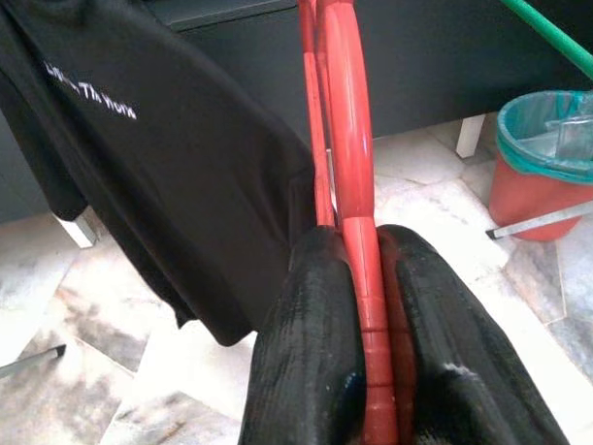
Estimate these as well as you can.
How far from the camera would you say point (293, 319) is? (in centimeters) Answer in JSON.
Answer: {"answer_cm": 6.1}
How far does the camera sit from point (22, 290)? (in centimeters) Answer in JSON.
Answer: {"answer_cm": 106.9}
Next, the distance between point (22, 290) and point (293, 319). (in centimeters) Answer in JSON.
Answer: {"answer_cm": 127.0}
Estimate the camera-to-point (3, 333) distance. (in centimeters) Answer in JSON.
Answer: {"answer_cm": 98.5}
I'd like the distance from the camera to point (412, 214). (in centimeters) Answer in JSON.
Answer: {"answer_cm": 108.4}
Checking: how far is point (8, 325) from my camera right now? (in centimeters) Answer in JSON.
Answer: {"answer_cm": 99.9}
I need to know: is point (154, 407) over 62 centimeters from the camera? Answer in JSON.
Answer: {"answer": true}
